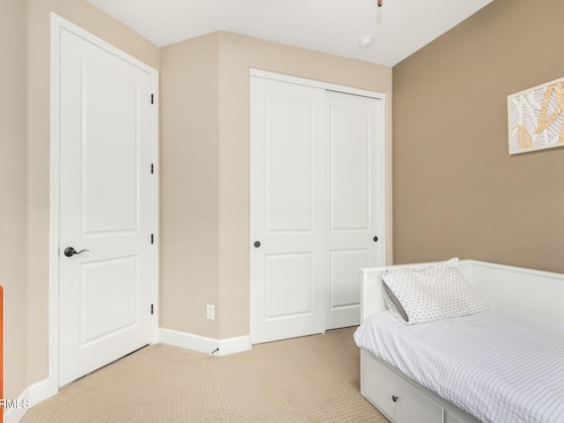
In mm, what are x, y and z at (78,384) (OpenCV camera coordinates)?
(-1310, 1118, 1858)

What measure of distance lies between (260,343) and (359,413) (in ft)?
3.41

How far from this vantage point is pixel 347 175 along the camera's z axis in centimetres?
282

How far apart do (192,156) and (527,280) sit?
2452 mm

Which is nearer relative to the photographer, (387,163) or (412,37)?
(412,37)

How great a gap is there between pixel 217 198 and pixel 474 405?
1903 mm

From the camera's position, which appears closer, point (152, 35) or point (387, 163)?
point (152, 35)

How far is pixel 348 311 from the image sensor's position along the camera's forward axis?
2833mm

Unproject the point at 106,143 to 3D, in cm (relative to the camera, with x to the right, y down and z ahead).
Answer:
(-127, -49, 209)

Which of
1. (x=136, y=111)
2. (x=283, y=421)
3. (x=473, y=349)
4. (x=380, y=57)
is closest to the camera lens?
(x=473, y=349)

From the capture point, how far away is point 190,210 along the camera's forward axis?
2.40 m

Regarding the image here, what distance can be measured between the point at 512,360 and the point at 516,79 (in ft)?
5.66

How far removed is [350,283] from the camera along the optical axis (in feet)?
9.28

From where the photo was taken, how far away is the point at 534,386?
1011 millimetres

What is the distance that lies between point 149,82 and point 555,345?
305 cm

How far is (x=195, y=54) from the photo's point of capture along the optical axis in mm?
2397

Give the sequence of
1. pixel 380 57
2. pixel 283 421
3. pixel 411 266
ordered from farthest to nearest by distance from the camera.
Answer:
pixel 380 57 > pixel 411 266 > pixel 283 421

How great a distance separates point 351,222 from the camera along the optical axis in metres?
2.83

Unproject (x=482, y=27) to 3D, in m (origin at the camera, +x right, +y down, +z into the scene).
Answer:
(1.43, -1.32, 2.12)

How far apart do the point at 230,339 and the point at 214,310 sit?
260mm

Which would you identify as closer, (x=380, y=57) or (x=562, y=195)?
(x=562, y=195)

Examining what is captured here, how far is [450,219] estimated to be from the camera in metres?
2.38

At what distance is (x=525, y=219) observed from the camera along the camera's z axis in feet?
6.14
